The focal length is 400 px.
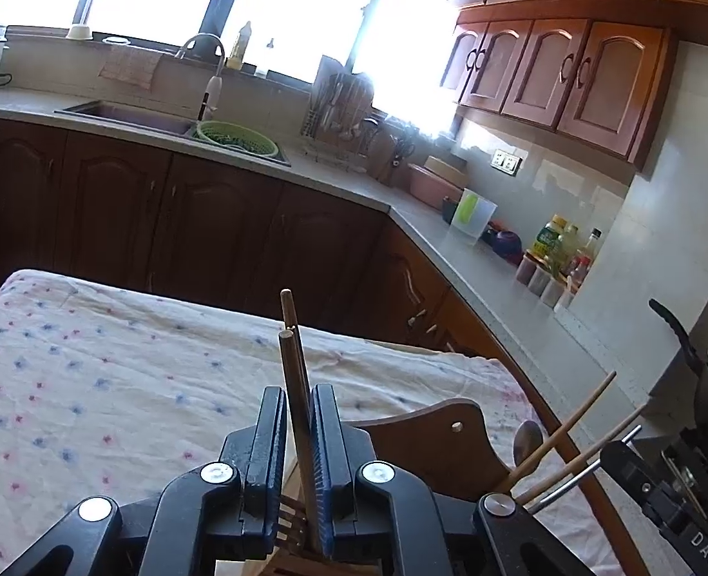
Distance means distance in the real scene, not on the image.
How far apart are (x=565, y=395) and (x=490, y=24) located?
149.9 centimetres

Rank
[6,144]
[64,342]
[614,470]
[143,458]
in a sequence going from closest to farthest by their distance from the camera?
1. [614,470]
2. [143,458]
3. [64,342]
4. [6,144]

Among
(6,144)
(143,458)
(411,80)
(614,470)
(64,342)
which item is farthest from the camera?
(411,80)

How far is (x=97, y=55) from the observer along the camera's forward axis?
1198 millimetres

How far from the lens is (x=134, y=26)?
1.332m

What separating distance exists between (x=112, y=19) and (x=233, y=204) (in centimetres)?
122.4

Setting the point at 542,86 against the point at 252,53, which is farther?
the point at 252,53

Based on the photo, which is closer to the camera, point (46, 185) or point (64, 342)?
point (64, 342)

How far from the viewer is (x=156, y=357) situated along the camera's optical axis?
374 millimetres

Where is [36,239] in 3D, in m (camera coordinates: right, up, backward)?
(-1.049, 0.172, -1.013)

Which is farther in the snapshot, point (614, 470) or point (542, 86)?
point (542, 86)

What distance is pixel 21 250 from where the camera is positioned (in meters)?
1.010

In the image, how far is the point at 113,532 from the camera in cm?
5.1

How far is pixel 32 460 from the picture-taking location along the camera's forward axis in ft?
0.682

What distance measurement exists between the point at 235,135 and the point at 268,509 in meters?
1.412

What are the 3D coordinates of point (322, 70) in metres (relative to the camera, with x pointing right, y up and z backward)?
(-0.099, 0.868, -1.424)

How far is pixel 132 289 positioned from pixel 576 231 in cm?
150.5

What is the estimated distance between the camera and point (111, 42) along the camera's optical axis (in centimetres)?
121.7

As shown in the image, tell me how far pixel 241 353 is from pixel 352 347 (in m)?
0.164

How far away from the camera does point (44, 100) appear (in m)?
1.013

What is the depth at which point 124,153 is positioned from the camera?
3.242ft

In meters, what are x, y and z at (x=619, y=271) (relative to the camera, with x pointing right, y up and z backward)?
(0.663, 0.044, -0.825)

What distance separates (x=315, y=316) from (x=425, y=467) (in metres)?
1.256
